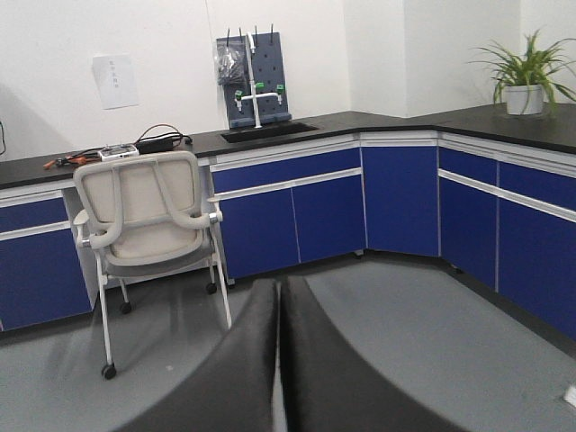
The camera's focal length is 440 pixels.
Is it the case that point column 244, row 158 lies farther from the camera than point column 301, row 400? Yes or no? yes
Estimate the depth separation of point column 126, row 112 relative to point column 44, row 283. Approximately 0.58 meters.
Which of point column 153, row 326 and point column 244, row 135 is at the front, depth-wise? Point column 153, row 326 is nearer the lens.
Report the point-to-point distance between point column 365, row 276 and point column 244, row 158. Around 0.86 meters, point to point.
